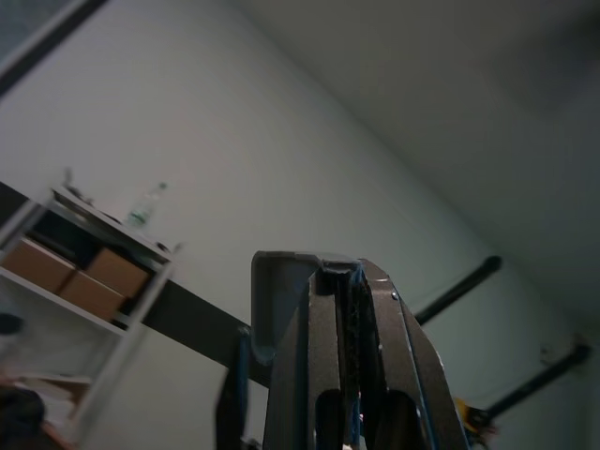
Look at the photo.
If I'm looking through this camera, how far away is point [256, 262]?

Somewhere near 161 millimeters.

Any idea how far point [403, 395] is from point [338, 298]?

I get 25 millimeters.

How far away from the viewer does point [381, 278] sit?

Looks like 89 millimeters.

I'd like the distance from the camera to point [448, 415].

63 millimeters.

